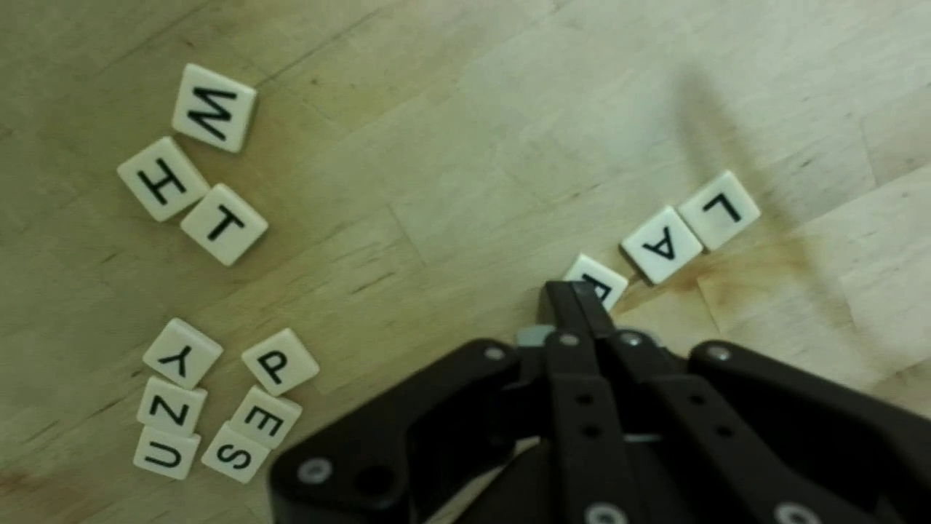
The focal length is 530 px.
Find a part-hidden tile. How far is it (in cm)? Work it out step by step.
Location: (603, 273)
Edges: (572, 264), (620, 297)
Span in the image = sqrt((620 - 572)^2 + (297 - 264)^2) = 58 px
Real span: about 1.9 cm
Distance = focal length * real span / span in the image = 530 * 1.9 / 58 = 17.4 cm
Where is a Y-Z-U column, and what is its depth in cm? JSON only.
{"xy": [171, 405], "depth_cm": 17.9}
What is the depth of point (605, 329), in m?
0.136
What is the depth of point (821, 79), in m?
0.154
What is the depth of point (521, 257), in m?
0.170
